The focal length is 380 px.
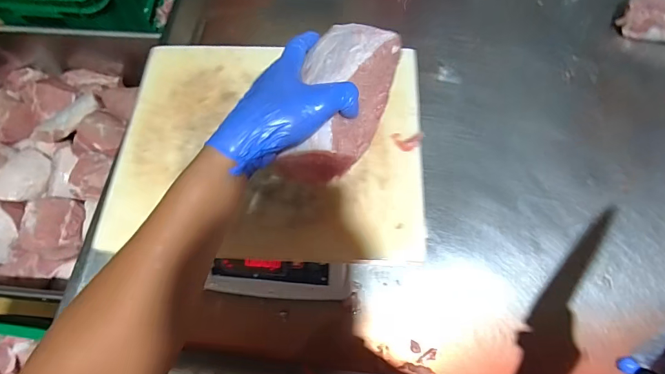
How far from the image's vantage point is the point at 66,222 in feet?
2.789

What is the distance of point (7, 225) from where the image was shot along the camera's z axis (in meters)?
0.845

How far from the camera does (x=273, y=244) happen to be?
0.433 metres

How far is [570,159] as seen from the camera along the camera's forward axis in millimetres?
666

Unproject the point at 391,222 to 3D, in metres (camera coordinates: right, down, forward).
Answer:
(0.068, 0.040, 0.435)

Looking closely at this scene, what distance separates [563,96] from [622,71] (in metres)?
0.175

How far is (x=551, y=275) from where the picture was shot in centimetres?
59.1

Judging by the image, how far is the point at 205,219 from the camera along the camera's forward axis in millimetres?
282

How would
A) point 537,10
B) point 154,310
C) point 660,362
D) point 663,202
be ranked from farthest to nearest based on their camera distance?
point 537,10, point 663,202, point 660,362, point 154,310

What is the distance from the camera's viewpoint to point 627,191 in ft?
2.151

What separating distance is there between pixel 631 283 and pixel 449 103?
0.415 metres

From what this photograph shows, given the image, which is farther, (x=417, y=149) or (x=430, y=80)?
(x=430, y=80)

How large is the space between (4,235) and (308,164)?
0.885 meters

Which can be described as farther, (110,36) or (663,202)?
(110,36)

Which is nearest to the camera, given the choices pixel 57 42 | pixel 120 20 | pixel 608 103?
pixel 608 103

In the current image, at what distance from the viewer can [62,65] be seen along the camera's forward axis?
1216 mm

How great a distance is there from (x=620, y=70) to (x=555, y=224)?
0.404m

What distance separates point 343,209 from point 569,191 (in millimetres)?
435

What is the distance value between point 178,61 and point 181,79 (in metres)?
0.027

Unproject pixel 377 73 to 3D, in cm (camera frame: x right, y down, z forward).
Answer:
(4.2, -10.5, 35.3)

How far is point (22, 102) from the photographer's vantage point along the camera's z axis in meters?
1.014

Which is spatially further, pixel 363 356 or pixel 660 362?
pixel 363 356

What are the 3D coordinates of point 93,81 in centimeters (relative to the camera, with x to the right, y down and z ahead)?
(-70.7, -31.2, 112.3)
